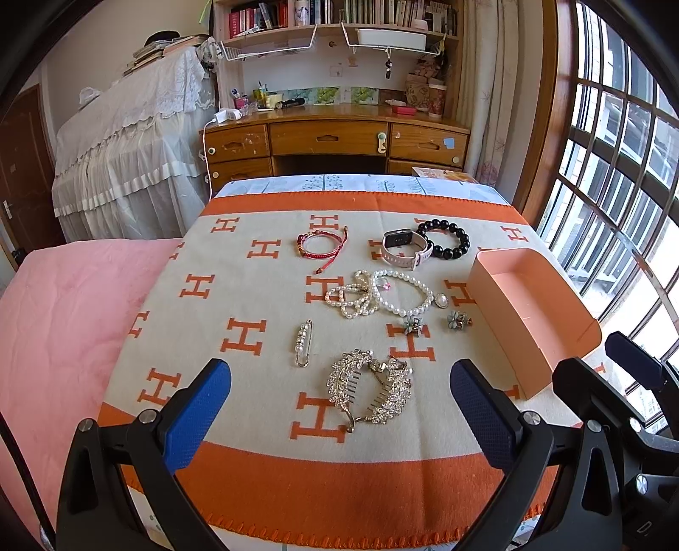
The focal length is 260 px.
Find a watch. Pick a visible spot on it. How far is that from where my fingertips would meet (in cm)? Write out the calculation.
Where the fingertips would meet: at (337, 355), depth ~ 13.1 cm
Watch: at (397, 237), depth ~ 35.2 cm
Forward = object depth - fingertip depth = 35.2 - 13.1 = 22.1 cm
Right of the fingertips ~ 8.3 cm
Down from the fingertips ~ -10.4 cm
Total distance = sqrt(forward**2 + right**2 + down**2) = sqrt(22.1**2 + 8.3**2 + (-10.4)**2) = 25.8 cm
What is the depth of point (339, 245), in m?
0.356
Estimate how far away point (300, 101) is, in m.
1.182
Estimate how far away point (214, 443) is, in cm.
18.0
